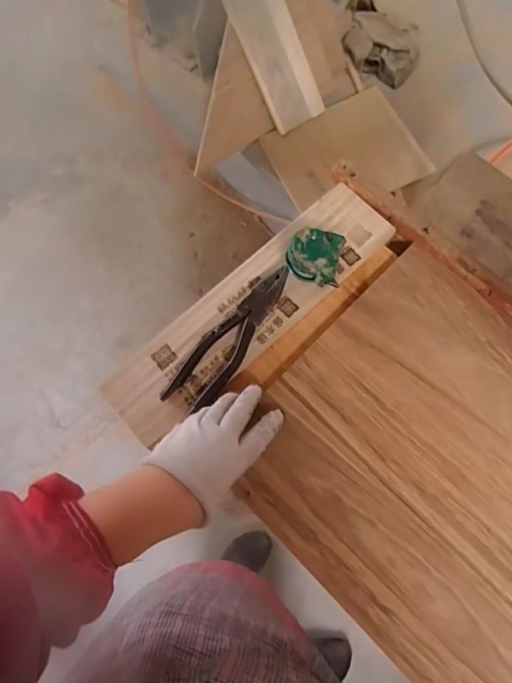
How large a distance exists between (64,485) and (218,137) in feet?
3.282

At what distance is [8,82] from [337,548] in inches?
60.62

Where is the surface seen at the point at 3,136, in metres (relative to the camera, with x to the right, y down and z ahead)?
(-0.741, -0.602, 1.255)

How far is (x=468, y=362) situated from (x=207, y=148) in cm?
92.5

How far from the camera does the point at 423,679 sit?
1.251 feet

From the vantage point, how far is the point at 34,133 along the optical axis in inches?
49.28

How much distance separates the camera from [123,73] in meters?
1.229

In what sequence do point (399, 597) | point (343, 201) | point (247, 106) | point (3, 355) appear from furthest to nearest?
point (3, 355), point (247, 106), point (343, 201), point (399, 597)

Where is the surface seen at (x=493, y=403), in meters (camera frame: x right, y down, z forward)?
(0.245, 0.064, 0.441)

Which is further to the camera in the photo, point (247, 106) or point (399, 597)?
point (247, 106)

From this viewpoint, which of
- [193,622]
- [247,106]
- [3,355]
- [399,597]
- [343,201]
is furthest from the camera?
[3,355]

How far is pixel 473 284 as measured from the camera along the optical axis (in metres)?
0.469

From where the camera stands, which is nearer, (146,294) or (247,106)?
(247,106)

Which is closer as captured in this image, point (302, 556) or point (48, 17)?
point (302, 556)

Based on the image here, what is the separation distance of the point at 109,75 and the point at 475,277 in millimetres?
1240

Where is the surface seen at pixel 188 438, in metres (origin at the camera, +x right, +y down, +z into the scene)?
(-0.061, 0.088, 0.387)

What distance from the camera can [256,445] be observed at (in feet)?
1.324

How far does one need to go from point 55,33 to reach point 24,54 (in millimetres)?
115

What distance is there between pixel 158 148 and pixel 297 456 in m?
1.104

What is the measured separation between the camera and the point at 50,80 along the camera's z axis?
1272mm

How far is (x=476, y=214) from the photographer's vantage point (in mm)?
631

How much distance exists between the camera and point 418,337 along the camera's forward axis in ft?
1.510

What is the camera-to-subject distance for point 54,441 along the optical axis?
124.3cm
